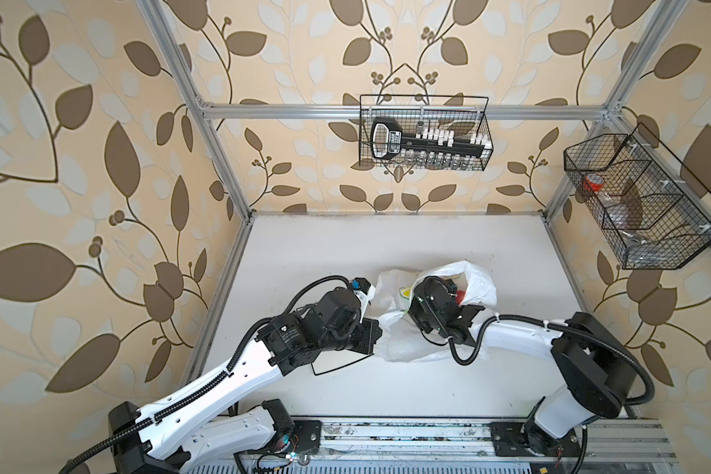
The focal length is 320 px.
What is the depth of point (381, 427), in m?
0.78
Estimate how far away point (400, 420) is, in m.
0.78
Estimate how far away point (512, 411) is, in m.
0.80
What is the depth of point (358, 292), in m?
0.65
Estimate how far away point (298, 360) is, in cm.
49.2
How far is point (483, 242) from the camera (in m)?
1.18
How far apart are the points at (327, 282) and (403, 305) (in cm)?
19.7
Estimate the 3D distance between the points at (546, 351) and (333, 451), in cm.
54.3
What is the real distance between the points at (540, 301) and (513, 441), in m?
0.42
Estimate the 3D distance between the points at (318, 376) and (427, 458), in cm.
32.5
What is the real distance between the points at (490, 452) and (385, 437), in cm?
24.5
